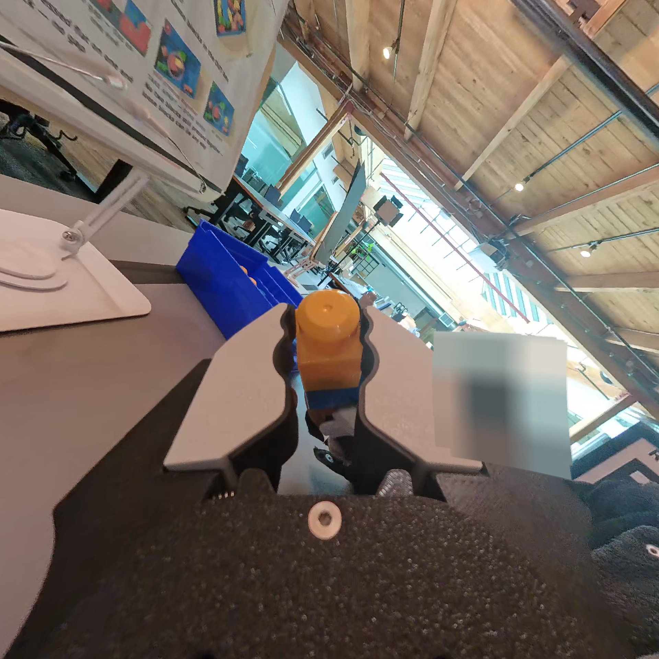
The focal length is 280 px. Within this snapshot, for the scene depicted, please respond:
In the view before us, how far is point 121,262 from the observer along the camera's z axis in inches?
15.81

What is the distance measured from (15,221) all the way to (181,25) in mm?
266

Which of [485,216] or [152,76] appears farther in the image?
[485,216]

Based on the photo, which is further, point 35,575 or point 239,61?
point 239,61

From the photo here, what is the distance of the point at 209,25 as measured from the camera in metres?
0.259

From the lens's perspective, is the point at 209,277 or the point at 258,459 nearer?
the point at 258,459

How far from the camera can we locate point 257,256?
64.7 cm

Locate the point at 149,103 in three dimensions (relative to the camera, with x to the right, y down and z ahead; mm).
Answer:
(-158, -198, 242)

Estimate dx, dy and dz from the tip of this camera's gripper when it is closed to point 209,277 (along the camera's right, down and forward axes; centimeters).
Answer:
(-20.3, -8.0, 32.8)

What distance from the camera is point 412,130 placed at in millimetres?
4344

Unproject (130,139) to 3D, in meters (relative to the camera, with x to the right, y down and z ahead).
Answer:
(-0.162, -0.155, 0.226)

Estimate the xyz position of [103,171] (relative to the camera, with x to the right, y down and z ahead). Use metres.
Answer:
(-2.015, -1.406, 2.465)

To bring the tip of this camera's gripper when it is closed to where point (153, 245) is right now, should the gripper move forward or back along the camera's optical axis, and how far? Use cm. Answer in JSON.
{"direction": "forward", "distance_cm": 37.0}

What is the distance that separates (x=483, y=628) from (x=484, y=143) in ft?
16.526

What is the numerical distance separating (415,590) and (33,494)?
23.2cm

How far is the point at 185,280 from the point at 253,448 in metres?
0.510

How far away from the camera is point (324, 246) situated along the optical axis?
1.224 m

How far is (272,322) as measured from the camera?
0.110 m

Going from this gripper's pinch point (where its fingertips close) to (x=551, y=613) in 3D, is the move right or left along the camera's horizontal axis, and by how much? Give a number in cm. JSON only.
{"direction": "right", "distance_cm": 3.3}

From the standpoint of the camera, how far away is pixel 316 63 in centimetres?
483.9

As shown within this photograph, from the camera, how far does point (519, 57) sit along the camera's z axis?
103.88 inches

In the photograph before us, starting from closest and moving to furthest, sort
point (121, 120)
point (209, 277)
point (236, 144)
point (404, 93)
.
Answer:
point (121, 120) < point (236, 144) < point (209, 277) < point (404, 93)

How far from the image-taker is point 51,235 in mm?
324

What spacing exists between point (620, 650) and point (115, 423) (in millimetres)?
291

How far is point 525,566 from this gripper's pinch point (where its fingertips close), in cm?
11.5

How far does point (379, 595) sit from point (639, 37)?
345.9cm

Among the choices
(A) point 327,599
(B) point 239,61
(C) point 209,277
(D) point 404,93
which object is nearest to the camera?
(A) point 327,599
